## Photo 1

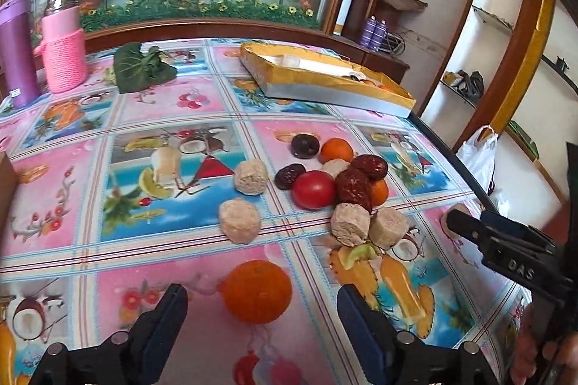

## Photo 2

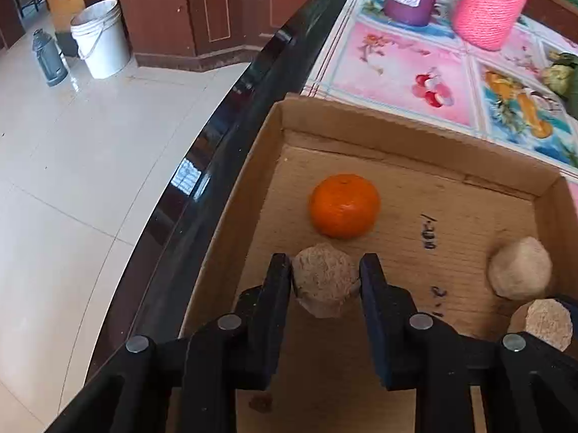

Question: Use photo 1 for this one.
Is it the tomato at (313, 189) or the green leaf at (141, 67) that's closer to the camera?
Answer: The tomato is nearer the lens.

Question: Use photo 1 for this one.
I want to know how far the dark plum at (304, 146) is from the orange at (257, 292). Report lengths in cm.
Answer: Straight line: 15.3 cm.

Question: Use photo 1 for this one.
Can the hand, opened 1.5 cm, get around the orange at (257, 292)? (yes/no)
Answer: no

